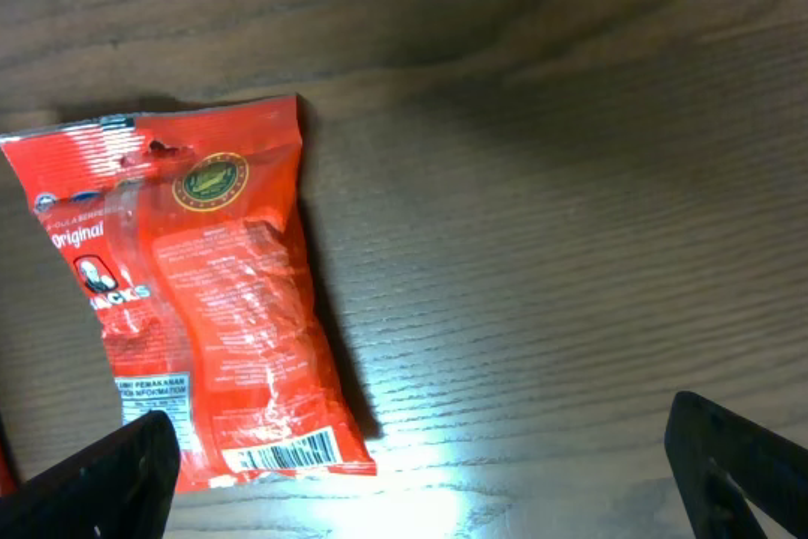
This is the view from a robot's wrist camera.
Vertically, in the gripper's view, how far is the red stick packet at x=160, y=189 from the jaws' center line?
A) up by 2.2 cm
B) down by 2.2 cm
A) up by 2.2 cm
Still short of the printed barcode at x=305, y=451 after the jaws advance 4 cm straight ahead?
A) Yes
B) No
A) Yes
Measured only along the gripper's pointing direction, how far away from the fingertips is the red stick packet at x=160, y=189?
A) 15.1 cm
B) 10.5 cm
B) 10.5 cm
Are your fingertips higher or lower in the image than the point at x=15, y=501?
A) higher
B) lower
A) higher
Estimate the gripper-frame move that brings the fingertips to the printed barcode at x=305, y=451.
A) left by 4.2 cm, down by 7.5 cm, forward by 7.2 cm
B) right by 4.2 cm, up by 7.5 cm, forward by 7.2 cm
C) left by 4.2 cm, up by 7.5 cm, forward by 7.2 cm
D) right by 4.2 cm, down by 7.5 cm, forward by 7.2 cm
A) left by 4.2 cm, down by 7.5 cm, forward by 7.2 cm
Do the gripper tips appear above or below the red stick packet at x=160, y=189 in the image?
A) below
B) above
A) below
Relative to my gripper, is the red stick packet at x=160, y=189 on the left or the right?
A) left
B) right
A) left
